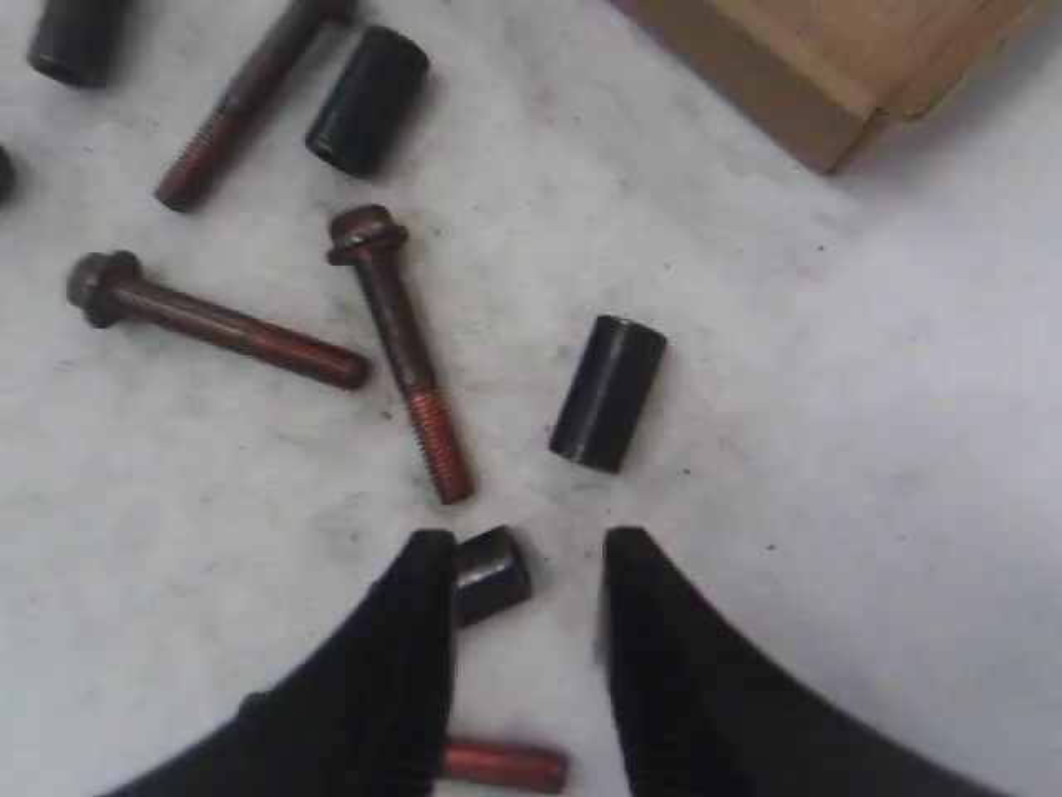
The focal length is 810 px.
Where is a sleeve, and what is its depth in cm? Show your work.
Location: (492, 575)
Endpoints: (469, 540), (501, 612)
Span in the image = sqrt((501 - 469)^2 + (612 - 540)^2) = 79 px
True span ≈ 1.8 cm
Distance = focal length * true span / span in the image = 810 * 1.8 / 79 = 18.5 cm
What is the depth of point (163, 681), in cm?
19.6
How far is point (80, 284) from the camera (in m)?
0.195
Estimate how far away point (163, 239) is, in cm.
21.0
